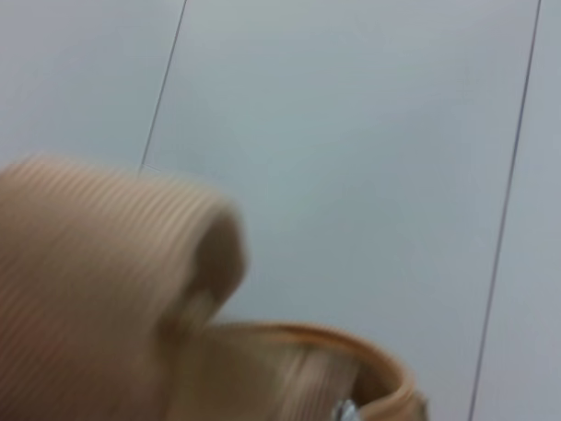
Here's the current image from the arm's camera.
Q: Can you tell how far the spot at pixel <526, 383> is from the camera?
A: 38.2 cm.
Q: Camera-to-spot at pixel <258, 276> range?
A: 51.9 cm.
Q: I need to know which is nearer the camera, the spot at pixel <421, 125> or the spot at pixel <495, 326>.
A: The spot at pixel <495, 326>.
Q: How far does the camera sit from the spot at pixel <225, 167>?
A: 58.8 cm.
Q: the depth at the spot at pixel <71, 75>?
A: 74.6 cm.
